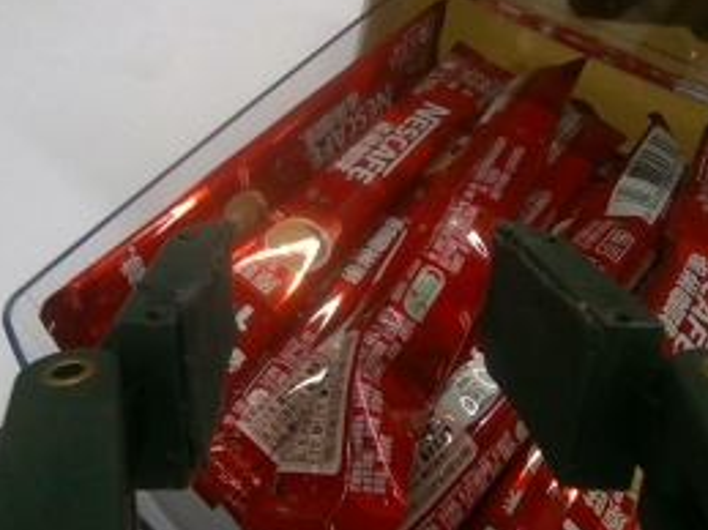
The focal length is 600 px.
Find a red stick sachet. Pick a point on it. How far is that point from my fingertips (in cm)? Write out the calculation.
Where the fingertips would meet: at (354, 258), depth ≈ 11.2 cm
Red stick sachet: at (266, 170), depth ≈ 14.9 cm
Ahead = object depth - fingertip depth = 14.9 - 11.2 = 3.7 cm
Right of the fingertips ≈ -1.9 cm
Down from the fingertips ≈ -2.0 cm
Total distance = √(ahead² + right² + down²) = √(3.7² + (-1.9)² + (-2.0)²) = 4.6 cm
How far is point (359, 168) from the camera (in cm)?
15.7
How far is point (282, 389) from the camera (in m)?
0.12
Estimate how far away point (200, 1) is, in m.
0.33
